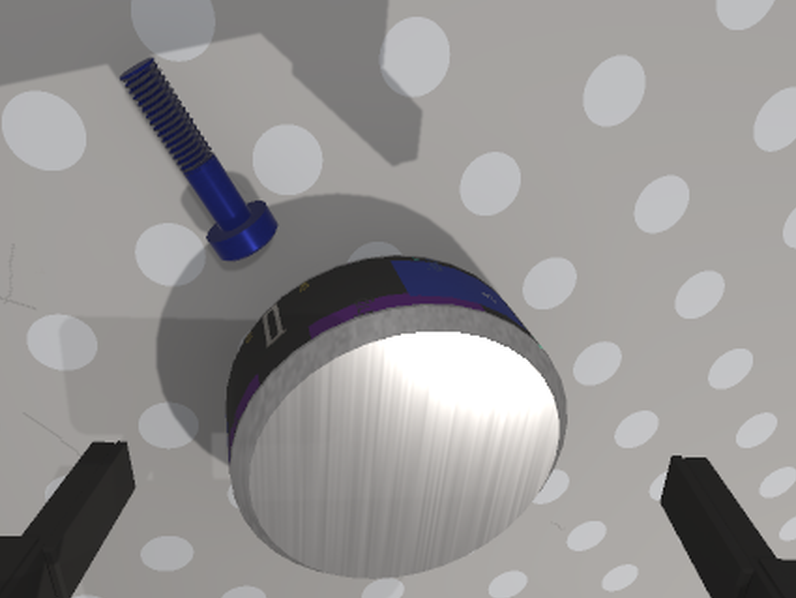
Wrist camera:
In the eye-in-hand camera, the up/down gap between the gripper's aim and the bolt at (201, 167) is 0.045 m up.
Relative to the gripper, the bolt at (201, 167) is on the left.
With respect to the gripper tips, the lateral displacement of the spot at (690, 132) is 0.072 m to the right.
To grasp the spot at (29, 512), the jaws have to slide left.
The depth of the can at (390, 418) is 0.155 m.
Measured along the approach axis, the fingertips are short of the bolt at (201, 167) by 0.041 m.
